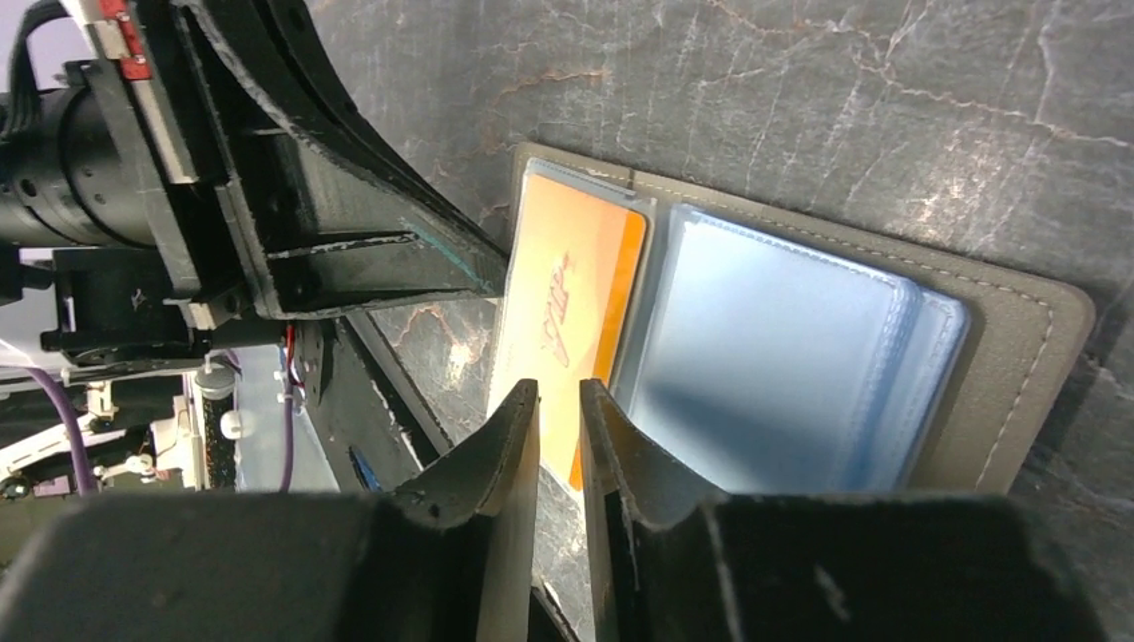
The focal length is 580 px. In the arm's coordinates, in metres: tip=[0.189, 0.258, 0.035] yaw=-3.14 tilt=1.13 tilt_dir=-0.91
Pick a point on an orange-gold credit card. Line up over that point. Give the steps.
Orange-gold credit card: at (581, 234)
Spot straight below the gripper: (636, 377)
Gap right in the image ≈ -0.011 m
Gap up in the image ≈ 0.041 m
Image right, in the arm's axes = (cos(yaw), sin(yaw)) = (cos(-3.14), sin(-3.14)) = (-1.000, -0.002)
Image up, in the arm's axes = (-sin(yaw), cos(yaw)) = (0.002, -1.000)
Move = gap right · image right + gap up · image up = -0.011 · (-1.000, -0.002) + 0.041 · (0.002, -1.000) = (0.011, -0.041) m
Target = tip + move = (0.189, 0.258) + (0.011, -0.041) = (0.200, 0.217) m
Length of the move = √(0.011² + (-0.041)²) = 0.042 m
Lined up before the move (within 0.02 m)? 0.042 ≥ 0.02, so no
